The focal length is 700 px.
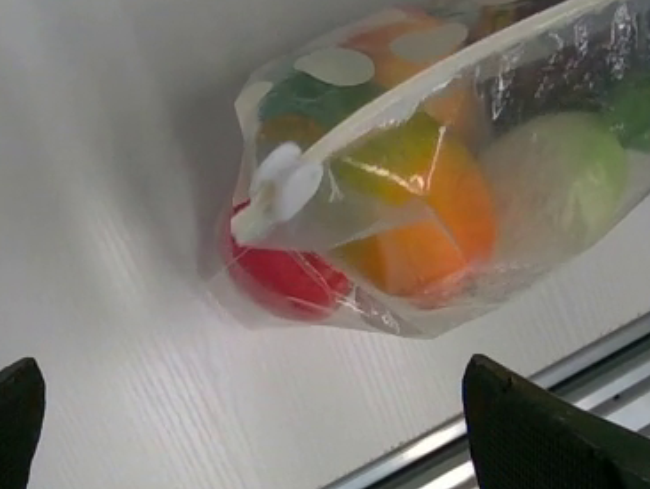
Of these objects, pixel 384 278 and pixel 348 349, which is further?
pixel 348 349

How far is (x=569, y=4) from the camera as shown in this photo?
234mm

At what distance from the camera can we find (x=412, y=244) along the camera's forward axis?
0.814 feet

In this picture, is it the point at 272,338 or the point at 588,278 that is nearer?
the point at 272,338

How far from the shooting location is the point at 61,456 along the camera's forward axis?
334 mm

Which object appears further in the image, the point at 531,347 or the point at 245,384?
the point at 531,347

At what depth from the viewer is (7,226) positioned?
326mm

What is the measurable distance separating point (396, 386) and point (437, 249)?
0.167m

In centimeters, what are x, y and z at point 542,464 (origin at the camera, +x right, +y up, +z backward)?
(3.4, -3.5, -11.1)

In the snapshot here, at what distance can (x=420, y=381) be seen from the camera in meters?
0.403

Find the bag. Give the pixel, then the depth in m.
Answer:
(485,150), 0.251 m

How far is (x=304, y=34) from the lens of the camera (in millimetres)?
378

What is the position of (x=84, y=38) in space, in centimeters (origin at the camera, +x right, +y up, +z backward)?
(-11.9, 10.2, -33.9)

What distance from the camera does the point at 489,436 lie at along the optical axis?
137 mm

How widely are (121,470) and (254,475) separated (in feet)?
0.236

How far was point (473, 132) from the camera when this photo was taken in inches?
9.68

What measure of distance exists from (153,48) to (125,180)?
68 millimetres

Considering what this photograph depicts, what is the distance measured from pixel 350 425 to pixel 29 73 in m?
0.250
